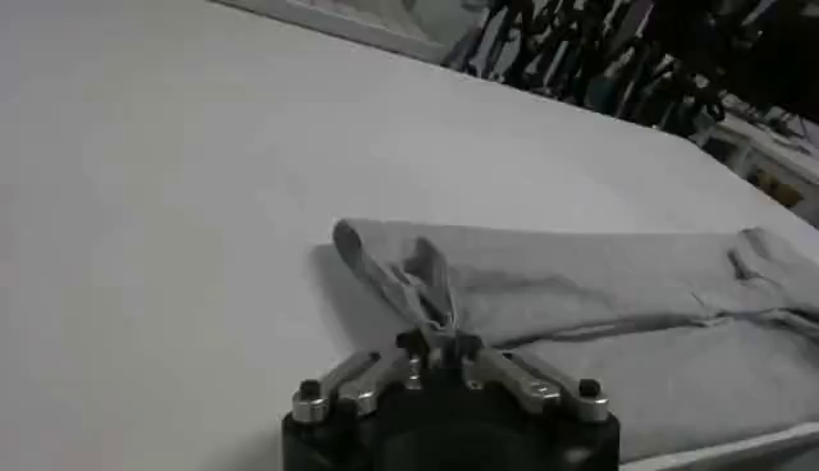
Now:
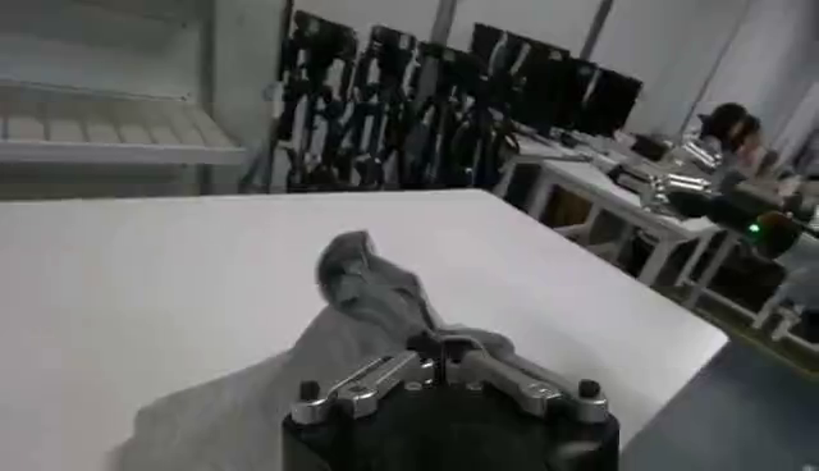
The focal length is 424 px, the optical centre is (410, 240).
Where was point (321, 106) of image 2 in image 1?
[519, 21]
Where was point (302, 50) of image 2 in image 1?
out of view
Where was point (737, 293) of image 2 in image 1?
out of view
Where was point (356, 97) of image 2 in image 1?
[556, 19]
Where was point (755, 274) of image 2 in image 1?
out of view
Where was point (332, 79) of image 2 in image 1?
out of view
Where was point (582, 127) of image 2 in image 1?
[811, 113]
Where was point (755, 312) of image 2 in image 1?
out of view
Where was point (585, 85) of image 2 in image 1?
out of view
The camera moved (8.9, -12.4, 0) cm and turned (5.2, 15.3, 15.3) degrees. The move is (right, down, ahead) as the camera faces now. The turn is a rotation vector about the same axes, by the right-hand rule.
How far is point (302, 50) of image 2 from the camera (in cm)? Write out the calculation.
Match in image 1: out of view, so can't triangulate
Depth by eye ≈ 120.9 cm
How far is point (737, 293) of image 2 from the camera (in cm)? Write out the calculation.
Match in image 1: out of view, so can't triangulate
Depth by eye ≈ 305.9 cm
